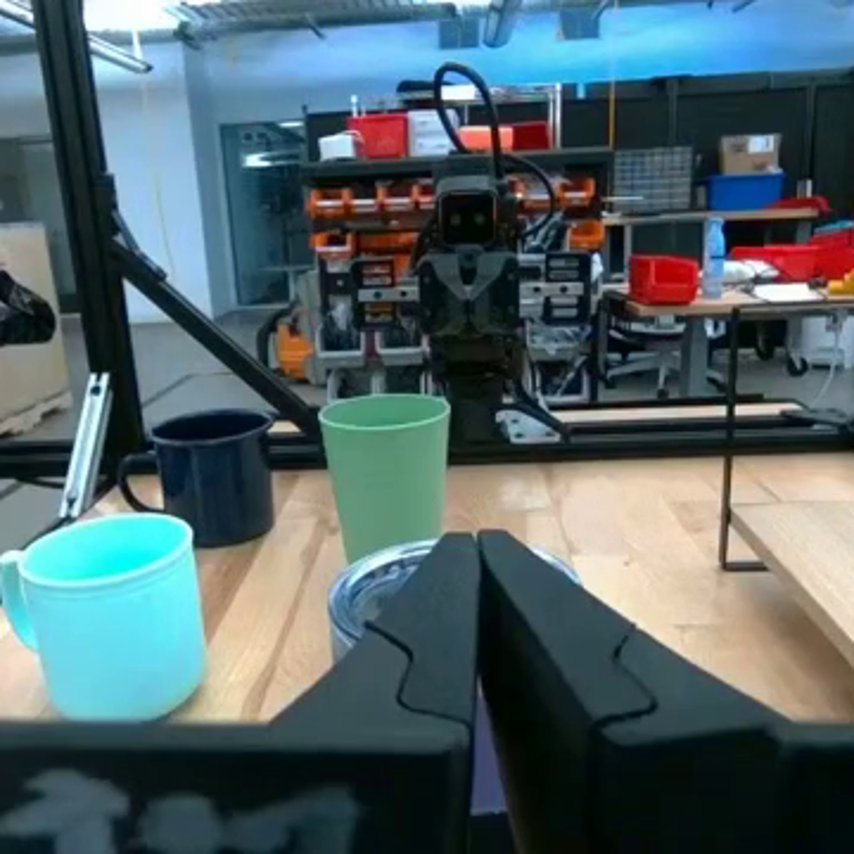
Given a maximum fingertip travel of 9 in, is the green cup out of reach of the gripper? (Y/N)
Y
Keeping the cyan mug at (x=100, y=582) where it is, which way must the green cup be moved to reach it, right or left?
left
